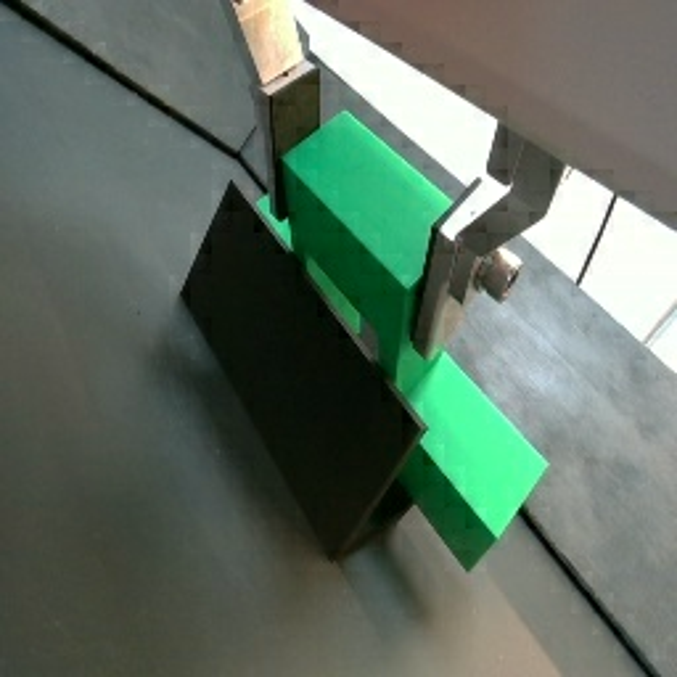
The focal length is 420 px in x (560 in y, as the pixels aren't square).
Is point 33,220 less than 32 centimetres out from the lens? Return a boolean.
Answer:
True
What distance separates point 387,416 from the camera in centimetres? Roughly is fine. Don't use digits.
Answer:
Fourteen centimetres.
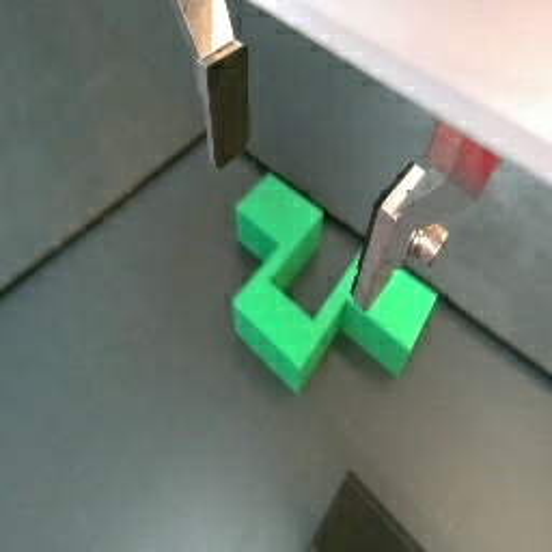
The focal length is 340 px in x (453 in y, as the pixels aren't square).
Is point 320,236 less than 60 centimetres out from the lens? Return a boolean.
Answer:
True
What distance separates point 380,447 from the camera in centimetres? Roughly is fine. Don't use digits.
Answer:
Twenty-two centimetres.
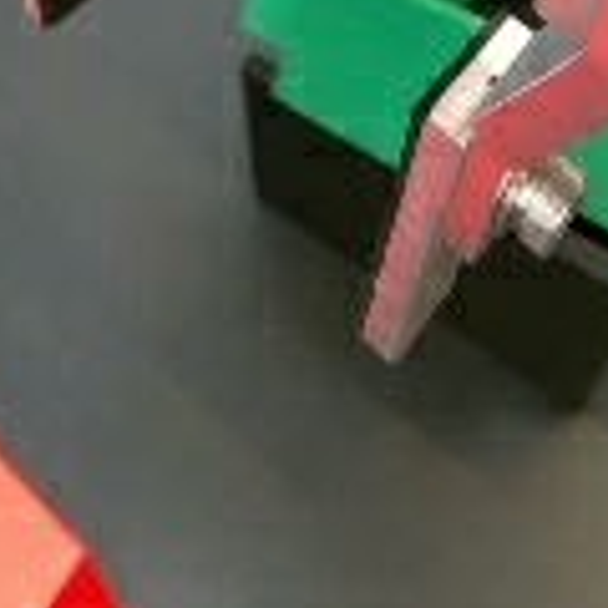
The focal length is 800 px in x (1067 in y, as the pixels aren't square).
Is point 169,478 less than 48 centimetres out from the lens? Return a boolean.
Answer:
True
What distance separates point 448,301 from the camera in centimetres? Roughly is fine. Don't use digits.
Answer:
Twenty-six centimetres.
